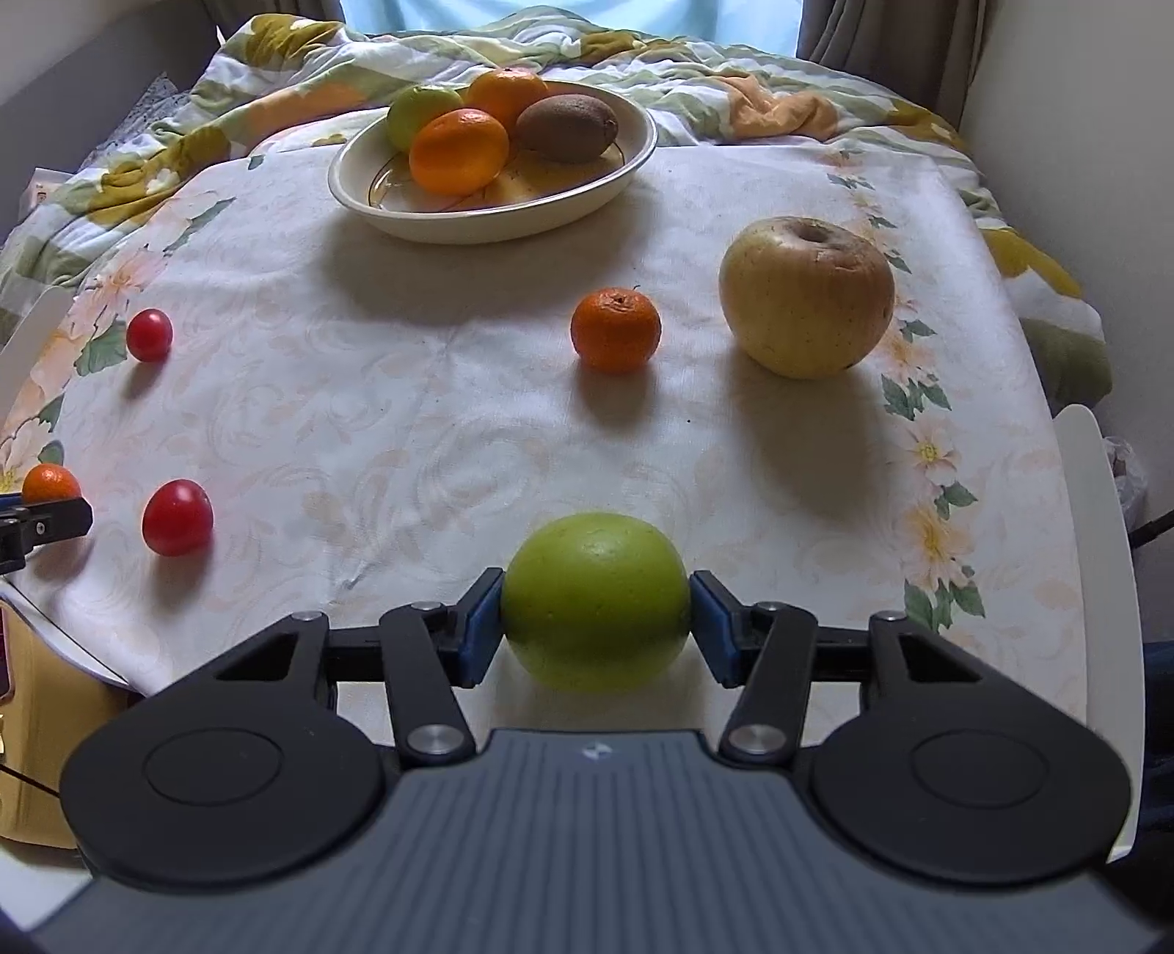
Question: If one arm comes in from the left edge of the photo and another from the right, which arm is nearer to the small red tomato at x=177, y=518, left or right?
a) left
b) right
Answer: a)

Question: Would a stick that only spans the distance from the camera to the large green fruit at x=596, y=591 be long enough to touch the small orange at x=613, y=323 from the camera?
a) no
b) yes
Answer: a)

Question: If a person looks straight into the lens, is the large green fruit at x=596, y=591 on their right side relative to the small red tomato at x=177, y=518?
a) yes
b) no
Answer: b)

